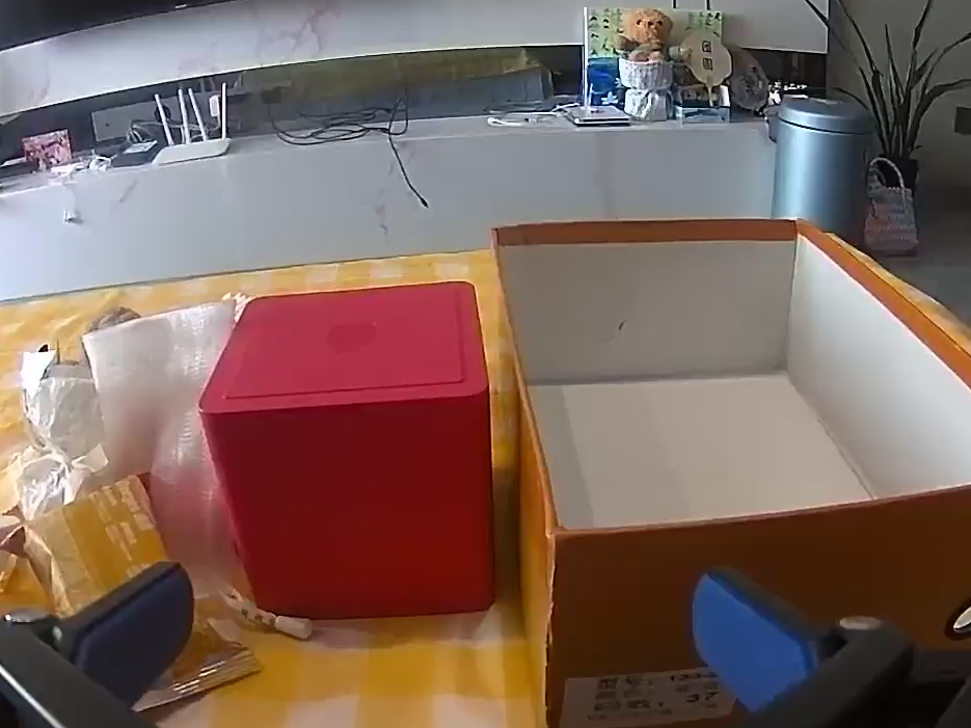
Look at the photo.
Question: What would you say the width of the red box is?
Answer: 11.1 centimetres

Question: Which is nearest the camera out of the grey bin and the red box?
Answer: the red box

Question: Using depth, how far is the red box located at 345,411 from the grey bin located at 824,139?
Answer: 166.1 centimetres

